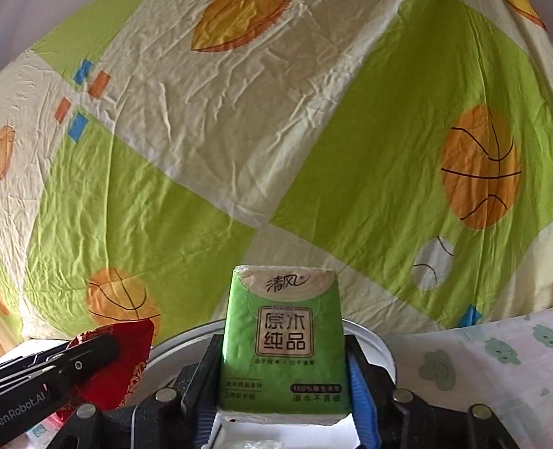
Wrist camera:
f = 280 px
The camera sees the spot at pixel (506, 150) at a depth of 27.3cm.
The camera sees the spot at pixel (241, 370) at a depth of 9.0cm.
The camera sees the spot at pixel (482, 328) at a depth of 29.1cm.
